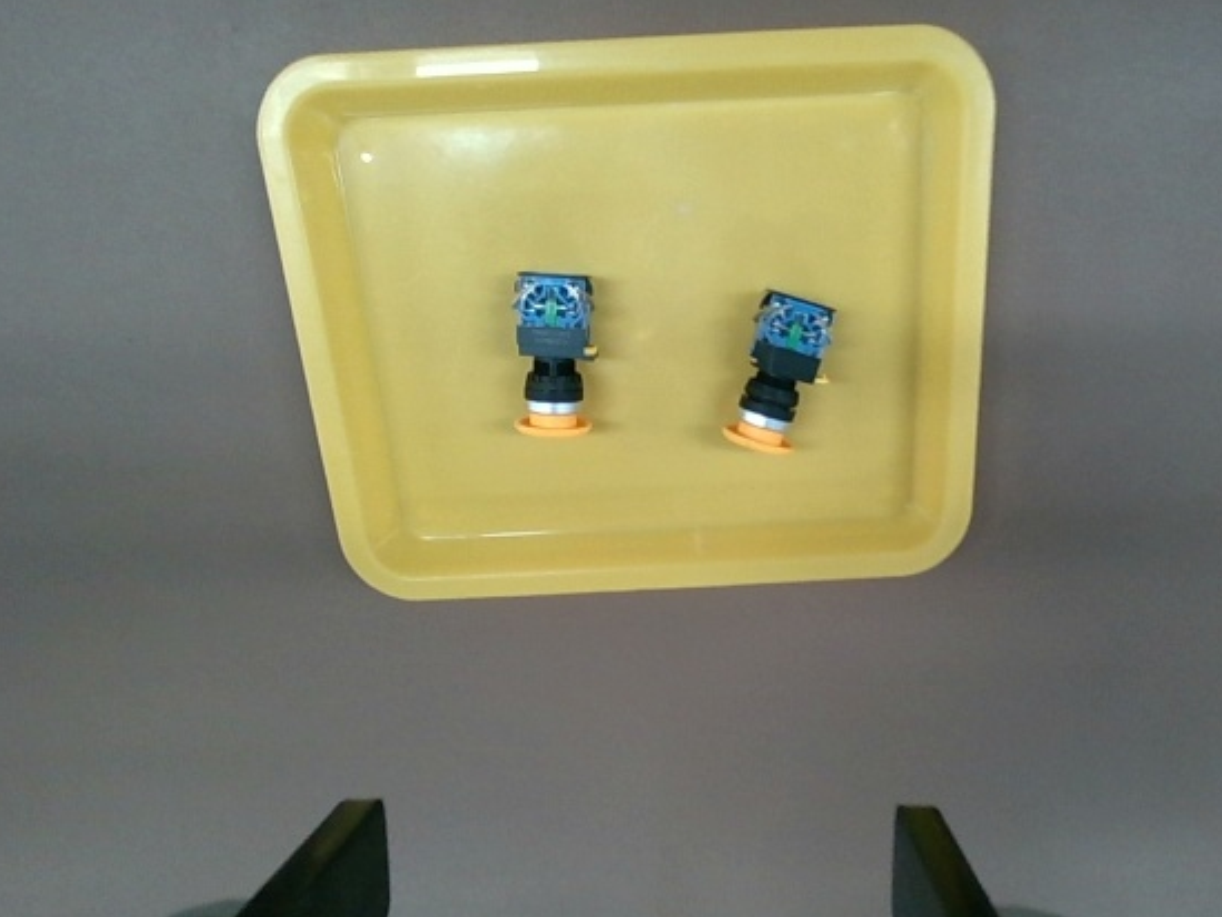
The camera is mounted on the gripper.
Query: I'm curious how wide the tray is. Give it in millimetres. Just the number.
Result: 337
